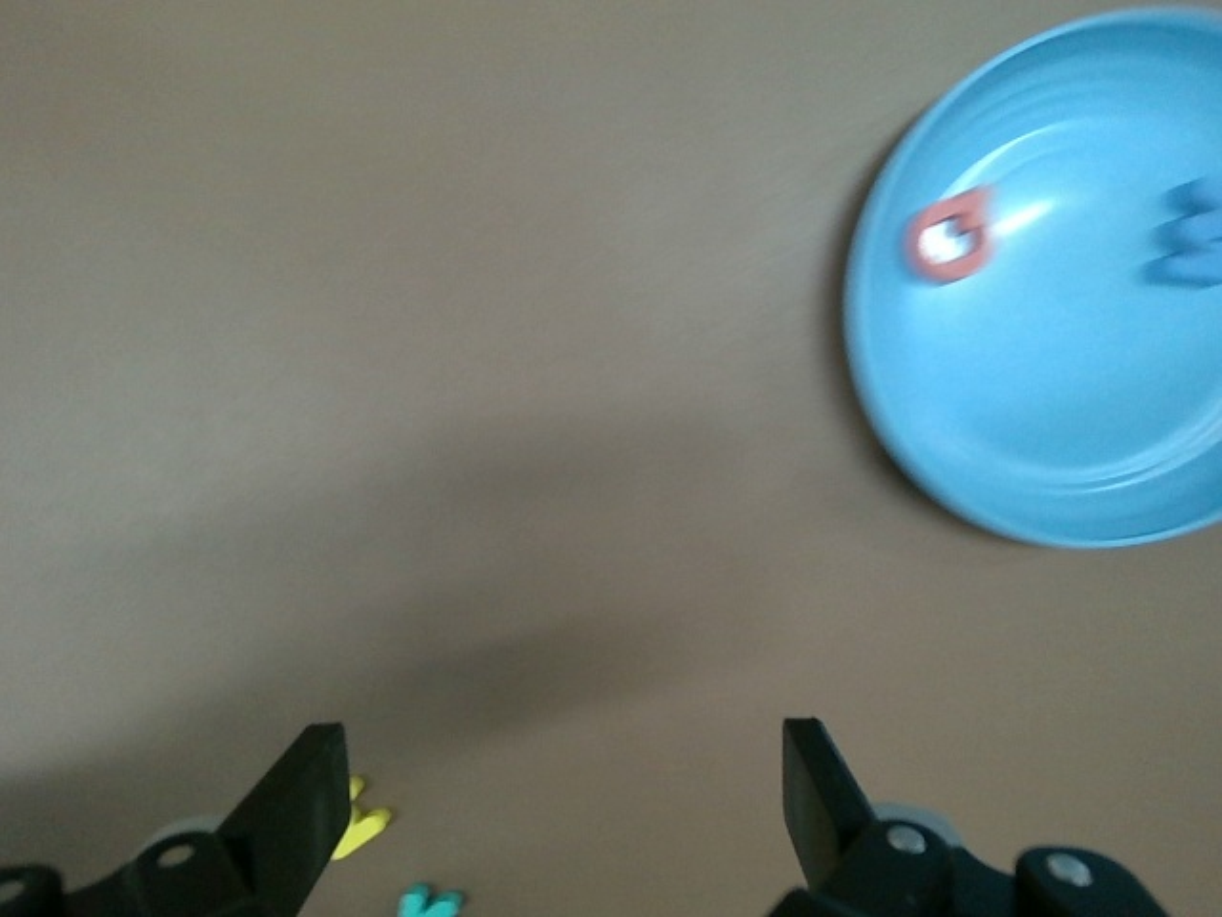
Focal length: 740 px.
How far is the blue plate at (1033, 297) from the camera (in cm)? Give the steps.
Actual span ≈ 18.8 cm
Edge pixels: (1033, 39), (1033, 541)
Span in the image = 541 - 39 = 502 px
Distance from the camera = focal length × actual span / span in the image = 740 × 18.8 / 502 = 27.7 cm
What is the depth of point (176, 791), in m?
0.360
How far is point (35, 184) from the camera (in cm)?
31.8
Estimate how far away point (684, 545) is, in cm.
32.7
